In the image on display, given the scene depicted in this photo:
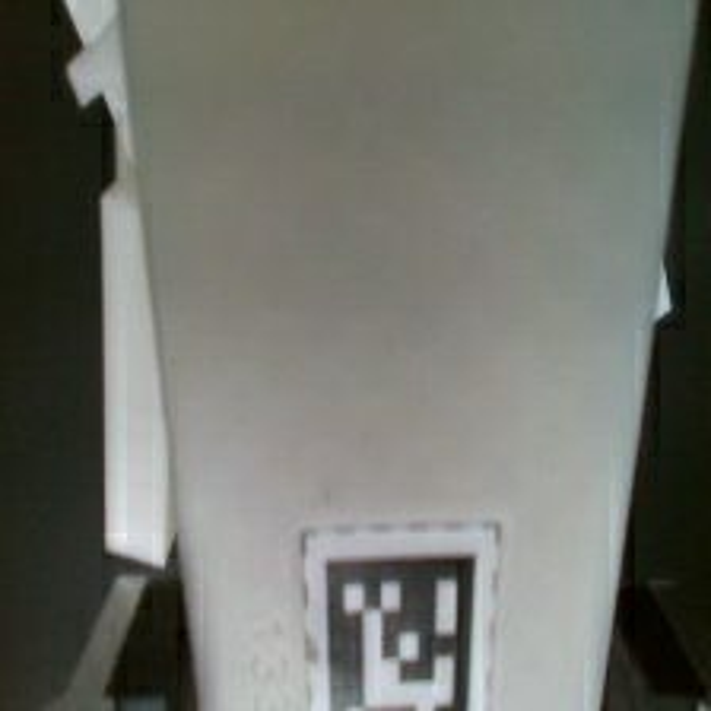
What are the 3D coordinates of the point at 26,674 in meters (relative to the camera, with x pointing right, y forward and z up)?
(-0.194, 0.291, -0.106)

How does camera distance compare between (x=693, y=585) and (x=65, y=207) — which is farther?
(x=693, y=585)

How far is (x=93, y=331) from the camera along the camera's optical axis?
239 millimetres

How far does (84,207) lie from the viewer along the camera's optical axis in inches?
8.82

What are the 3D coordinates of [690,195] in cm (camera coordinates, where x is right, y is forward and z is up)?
(14.7, 22.4, 3.9)

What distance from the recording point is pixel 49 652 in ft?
0.942

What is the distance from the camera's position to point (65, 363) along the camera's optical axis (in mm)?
243

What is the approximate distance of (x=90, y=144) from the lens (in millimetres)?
217

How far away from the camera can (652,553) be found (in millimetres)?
272

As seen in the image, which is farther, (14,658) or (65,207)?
(14,658)

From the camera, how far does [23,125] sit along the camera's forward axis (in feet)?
0.706

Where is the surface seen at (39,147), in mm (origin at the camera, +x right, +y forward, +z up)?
(-139, 218, 49)

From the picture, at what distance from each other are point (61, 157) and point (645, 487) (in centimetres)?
29.5

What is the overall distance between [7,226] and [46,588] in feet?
0.384

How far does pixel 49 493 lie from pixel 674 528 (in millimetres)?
329

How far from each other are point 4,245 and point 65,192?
1.36 inches

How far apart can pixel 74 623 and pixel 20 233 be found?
0.422 ft

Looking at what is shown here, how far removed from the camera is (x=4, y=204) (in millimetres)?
224

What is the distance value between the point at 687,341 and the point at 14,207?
31.3 centimetres

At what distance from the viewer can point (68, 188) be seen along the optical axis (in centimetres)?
22.2
